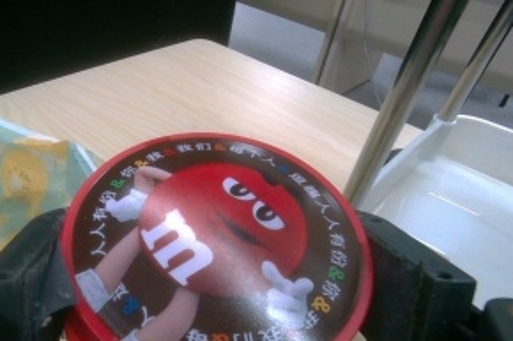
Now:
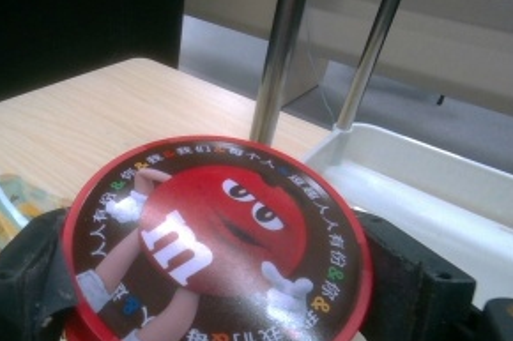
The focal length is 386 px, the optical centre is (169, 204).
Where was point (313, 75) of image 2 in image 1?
[367, 67]
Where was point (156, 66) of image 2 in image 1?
[219, 48]
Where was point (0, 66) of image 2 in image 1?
[52, 44]
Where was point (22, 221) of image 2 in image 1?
hidden
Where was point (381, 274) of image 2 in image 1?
on the gripper
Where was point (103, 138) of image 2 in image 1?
[168, 119]
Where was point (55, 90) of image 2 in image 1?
[117, 68]
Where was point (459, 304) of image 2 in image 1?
on the gripper
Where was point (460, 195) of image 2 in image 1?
out of view
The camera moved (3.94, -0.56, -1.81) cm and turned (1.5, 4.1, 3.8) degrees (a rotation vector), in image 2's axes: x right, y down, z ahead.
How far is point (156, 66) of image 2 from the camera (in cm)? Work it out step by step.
Same point in image 1: (219, 48)
Lens distortion: small
Without the rotation = (219, 48) rotated by (-1.5, -4.1, -3.8) degrees = (181, 58)
Disparity in x = 181 - 156 = 25 px
Pixels from centre = 181 - 169 = 12 px
Depth = (focal length × move right - pixels from centre × move ahead) / disparity = (386 × 3.94 - 12 × (-1.81)) / 25 = (1520.84 - (-21.72)) / 25 = 1542.56 / 25 = 61.7 cm
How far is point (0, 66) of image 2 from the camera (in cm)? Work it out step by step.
Same point in image 1: (52, 44)
Lens distortion: small
Without the rotation = (52, 44) rotated by (-1.5, -4.1, -3.8) degrees = (12, 61)
Disparity in x = 12 - 0 = 12 px
Pixels from centre = 12 - 169 = -157 px
Depth = (focal length × move right - pixels from centre × move ahead) / disparity = (386 × 3.94 - (-157) × (-1.81)) / 12 = (1520.84 - 284.17) / 12 = 1236.67 / 12 = 103.1 cm
